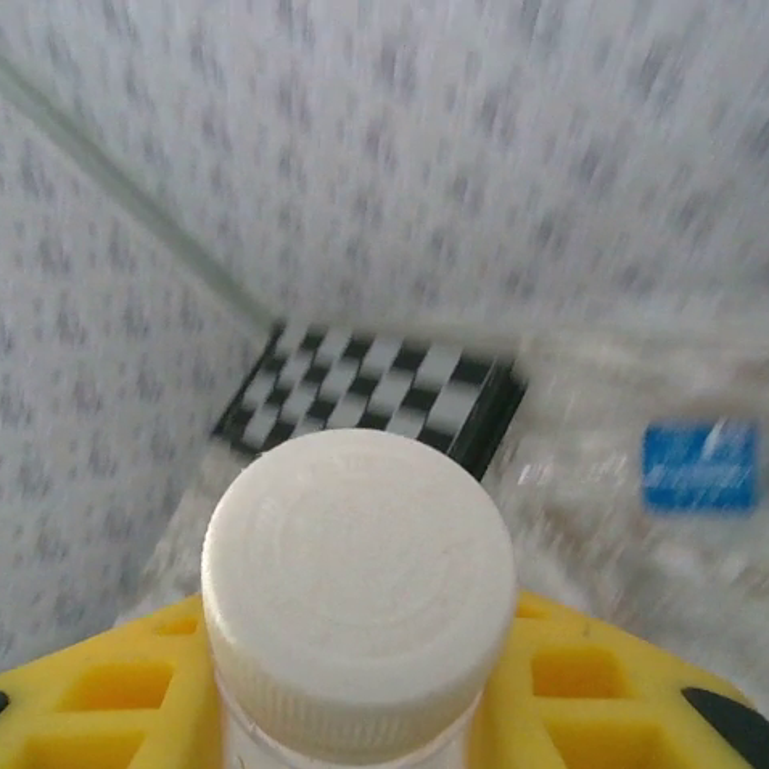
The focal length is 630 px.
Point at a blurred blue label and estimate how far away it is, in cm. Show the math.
Pixel: (703, 467)
Edge pixels: (700, 423), (700, 512)
Span in the image = 512 - 423 = 89 px
True span ~ 6.1 cm
Depth = focal length * true span / span in the image = 630 * 6.1 / 89 = 43.2 cm
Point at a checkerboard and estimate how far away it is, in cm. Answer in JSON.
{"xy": [374, 394], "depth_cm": 66.6}
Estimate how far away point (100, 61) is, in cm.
61.8
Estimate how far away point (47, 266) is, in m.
0.733
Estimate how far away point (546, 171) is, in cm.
50.5
